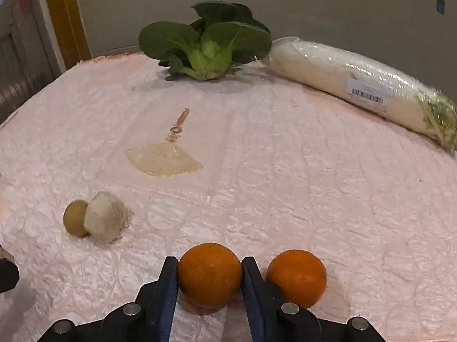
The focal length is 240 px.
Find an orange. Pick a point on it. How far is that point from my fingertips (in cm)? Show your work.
Where the fingertips would meet: pixel (206, 269), depth ≈ 12.9 cm
Orange: pixel (209, 279), depth ≈ 10.4 cm
Ahead = object depth - fingertip depth = 10.4 - 12.9 = -2.5 cm
Right of the fingertips ≈ 0.1 cm
Down from the fingertips ≈ -0.2 cm
Straight-line distance = √(ahead² + right² + down²) = √((-2.5)² + 0.1² + (-0.2)²) = 2.5 cm
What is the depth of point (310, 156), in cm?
18.7
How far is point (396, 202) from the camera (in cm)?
14.8
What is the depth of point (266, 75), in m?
0.301
